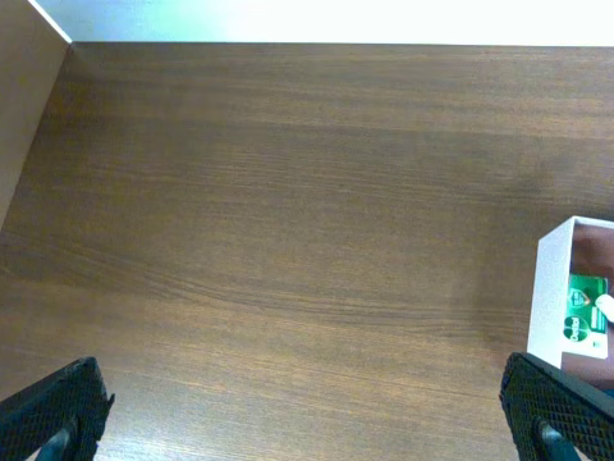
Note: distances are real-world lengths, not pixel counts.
How far is point <58, 160> to point <291, 421>? Answer in a sentence. -> Point <58, 160> and point <291, 421> are 53.5 centimeters apart.
Depth reading at point <18, 191>? Answer in a sentence. -> Measured from the camera, point <18, 191> is 65.6 centimeters away.
So how far away from us is point <525, 72> in this picture? Answer in a sentence. -> The camera sees point <525, 72> at a depth of 58.1 centimeters.
I'm trying to tell which is farther from the camera, point <58, 160> or point <291, 421>. Answer in a sentence. -> From the camera's viewpoint, the farther of point <58, 160> and point <291, 421> is point <58, 160>.
Report the depth value at point <427, 80>. Answer in a sentence. -> From the look of it, point <427, 80> is 60.1 centimeters from the camera.
